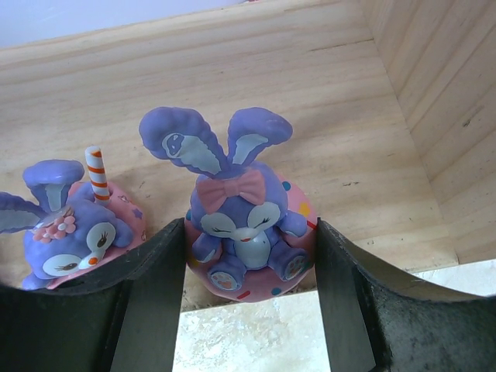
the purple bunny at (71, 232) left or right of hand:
left
